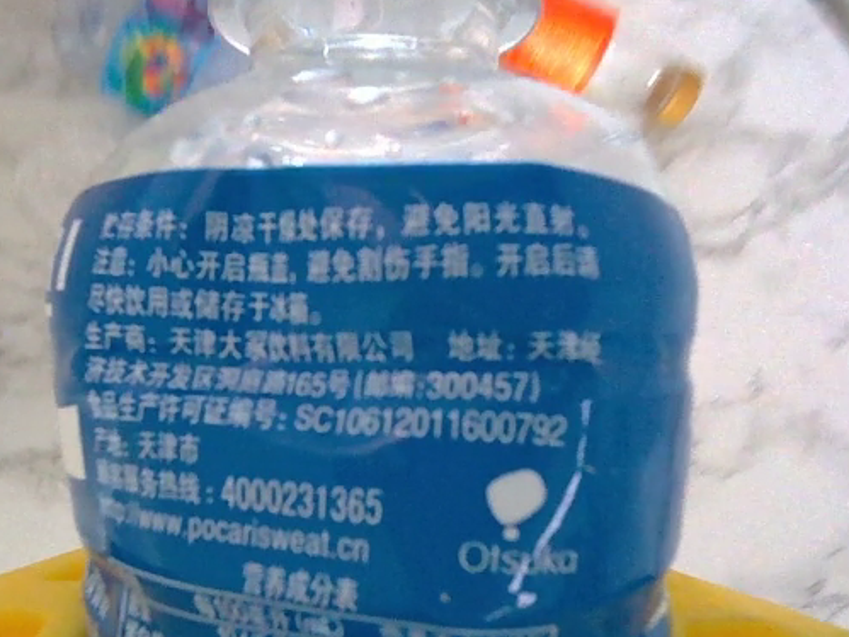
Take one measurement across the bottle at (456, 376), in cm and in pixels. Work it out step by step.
Real size ≈ 6.2 cm
Endpoints: (56, 376), (686, 376)
Apparent size = 686 - 56 = 630 px
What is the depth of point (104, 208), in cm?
6.6
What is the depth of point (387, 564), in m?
0.056
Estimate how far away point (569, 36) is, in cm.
41.4
